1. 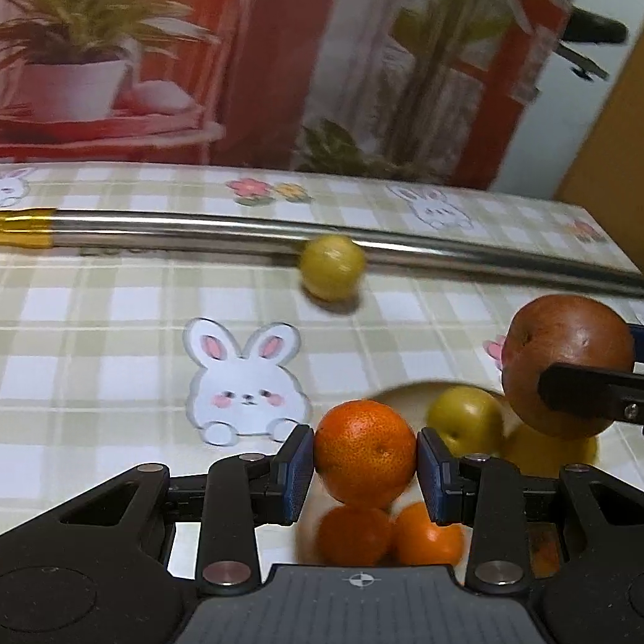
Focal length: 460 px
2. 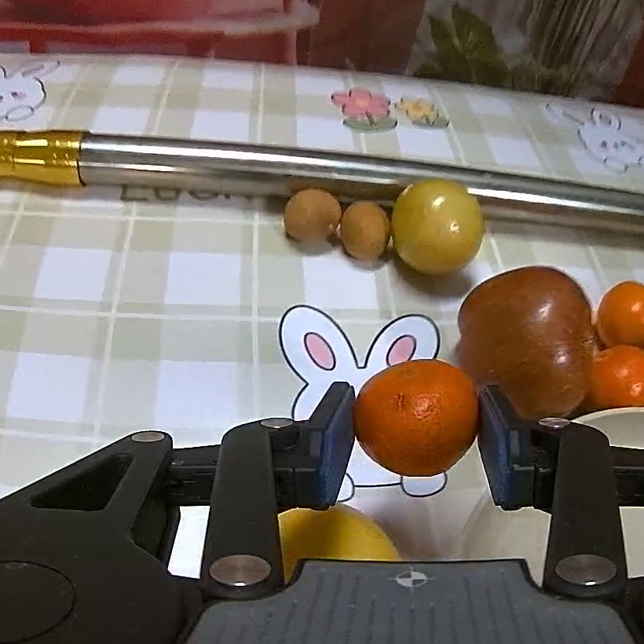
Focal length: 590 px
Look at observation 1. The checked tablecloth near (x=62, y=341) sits 25 cm from the camera.
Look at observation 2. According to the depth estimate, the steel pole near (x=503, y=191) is 33 cm from the camera.
